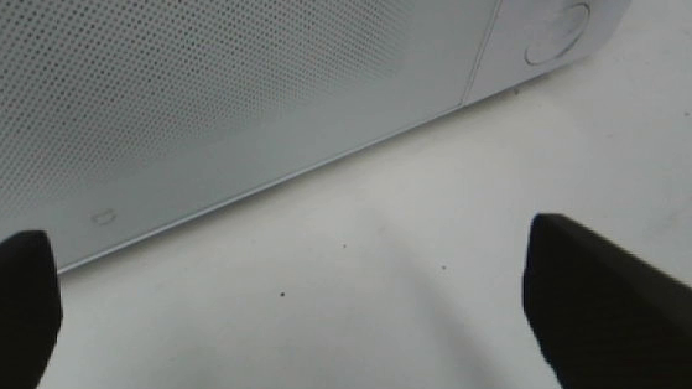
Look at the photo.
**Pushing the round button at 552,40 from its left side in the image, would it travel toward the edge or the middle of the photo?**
the edge

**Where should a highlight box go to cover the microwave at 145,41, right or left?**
left

